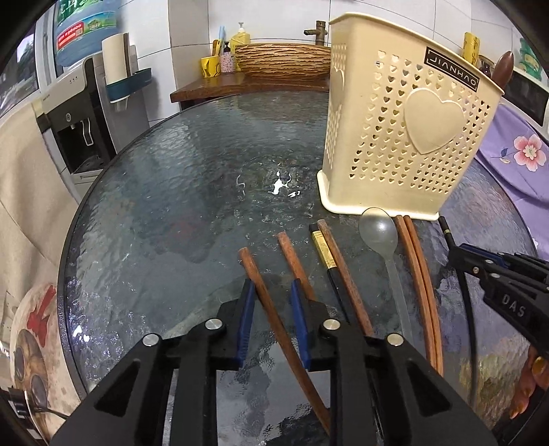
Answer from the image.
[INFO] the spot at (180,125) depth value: 12.8 inches
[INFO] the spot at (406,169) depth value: 5.4 inches
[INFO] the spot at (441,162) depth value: 4.9 inches
